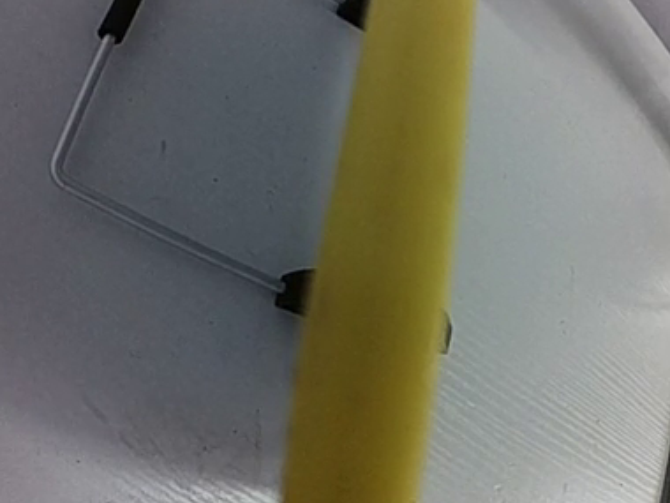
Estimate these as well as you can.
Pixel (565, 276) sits 13.4 in from the camera.
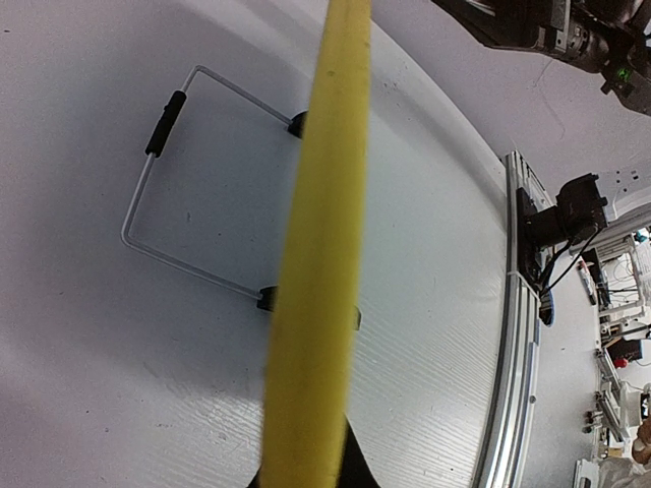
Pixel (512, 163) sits 23.8 in from the camera.
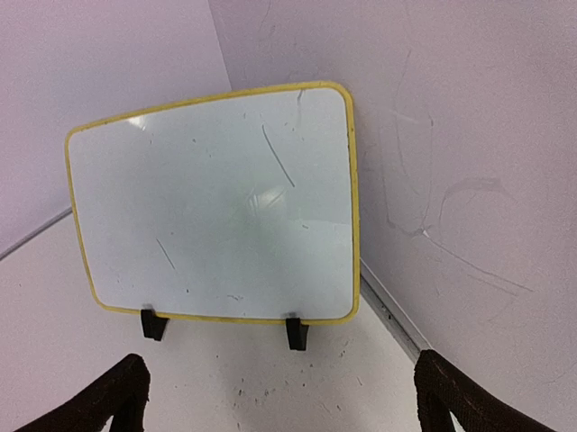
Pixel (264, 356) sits 11.3 in from the camera.
